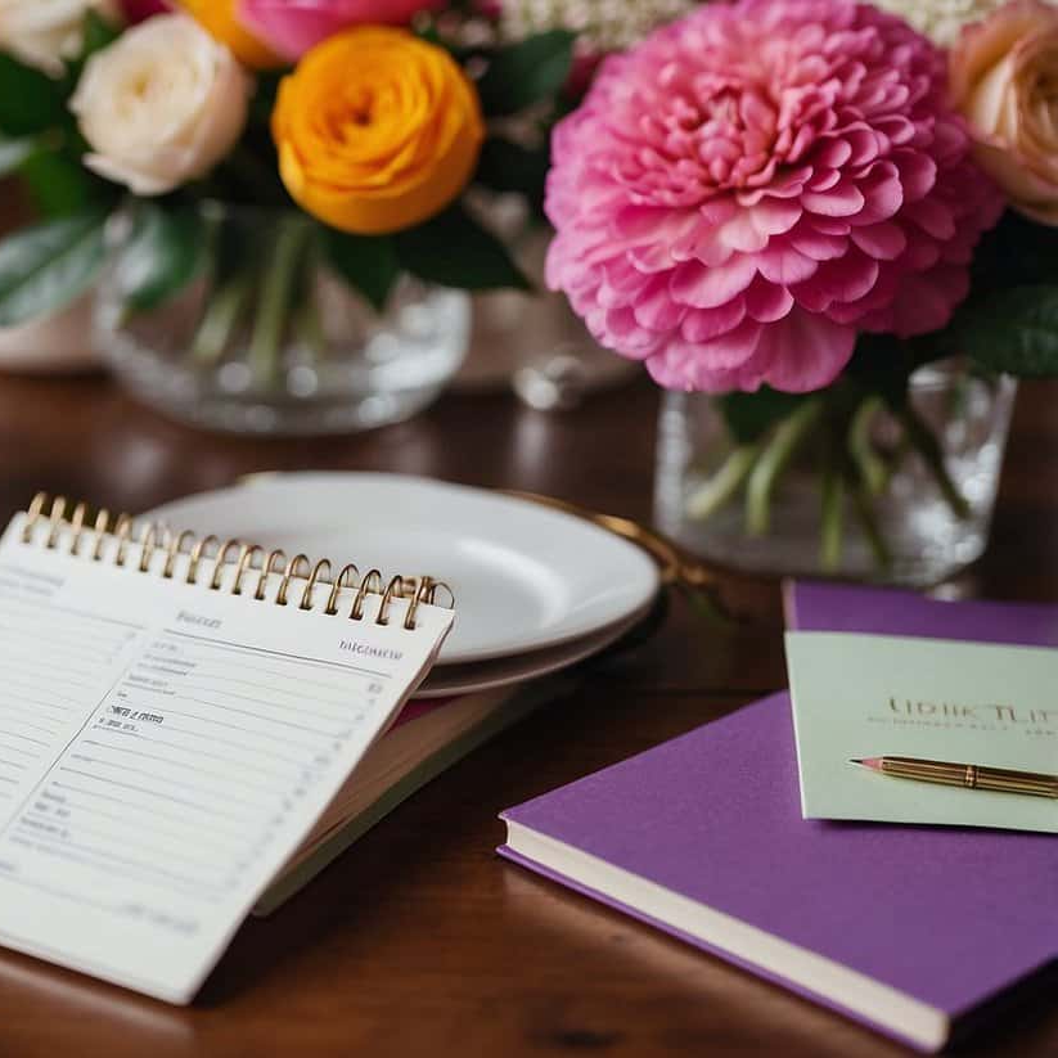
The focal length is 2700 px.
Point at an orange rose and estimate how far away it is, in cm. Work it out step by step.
Location: (377, 130)
Edge pixels: (280, 165), (477, 93)
Span in the image = sqrt((477 - 280)^2 + (165 - 93)^2) = 210 px
Real span ≈ 6.7 cm
Depth = focal length * real span / span in the image = 2700 * 6.7 / 210 = 86.1 cm
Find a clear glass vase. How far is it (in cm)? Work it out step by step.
Location: (282, 337)
Edge pixels: (94, 327), (464, 349)
Span in the image = sqrt((464 - 94)^2 + (349 - 327)^2) = 371 px
Real span ≈ 13.7 cm
Depth = focal length * real span / span in the image = 2700 * 13.7 / 371 = 99.7 cm
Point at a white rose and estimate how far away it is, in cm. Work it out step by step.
Location: (161, 106)
Edge pixels: (95, 171), (220, 45)
Span in the image = sqrt((220 - 95)^2 + (171 - 45)^2) = 177 px
Real span ≈ 5.9 cm
Depth = focal length * real span / span in the image = 2700 * 5.9 / 177 = 90.0 cm
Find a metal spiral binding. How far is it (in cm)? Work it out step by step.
Location: (242, 561)
Edge pixels: (26, 514), (449, 603)
Span in the image = sqrt((449 - 26)^2 + (603 - 514)^2) = 432 px
Real span ≈ 12.7 cm
Depth = focal length * real span / span in the image = 2700 * 12.7 / 432 = 79.4 cm
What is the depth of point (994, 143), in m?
0.794
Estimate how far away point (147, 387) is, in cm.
101.3
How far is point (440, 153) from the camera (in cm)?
85.3
